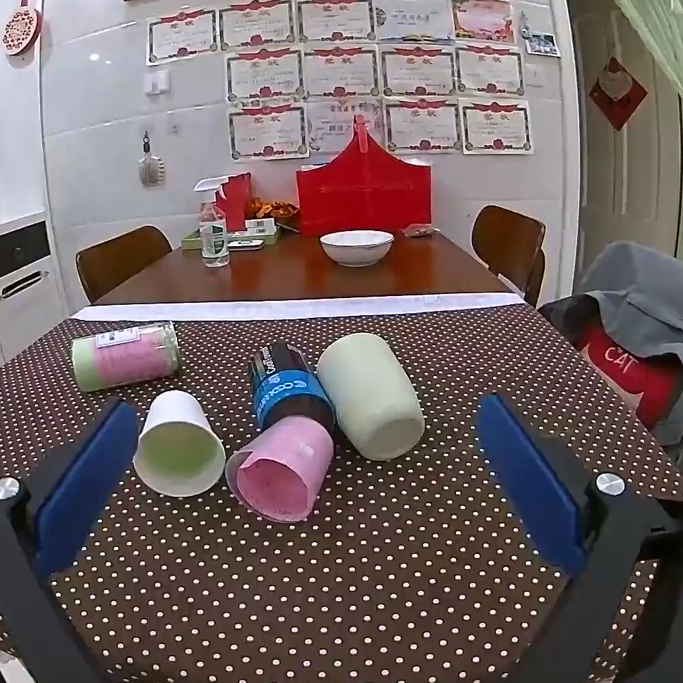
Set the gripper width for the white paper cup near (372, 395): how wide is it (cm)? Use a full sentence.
From the image, the width of the white paper cup near (372, 395) is estimated at 6.8 cm.
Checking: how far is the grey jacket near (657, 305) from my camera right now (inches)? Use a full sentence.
The distance from the camera to the grey jacket near (657, 305) is 21.8 in.
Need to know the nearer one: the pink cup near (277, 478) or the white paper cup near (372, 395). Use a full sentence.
Of the two, the pink cup near (277, 478) and the white paper cup near (372, 395), the one nearest the camera is the pink cup.
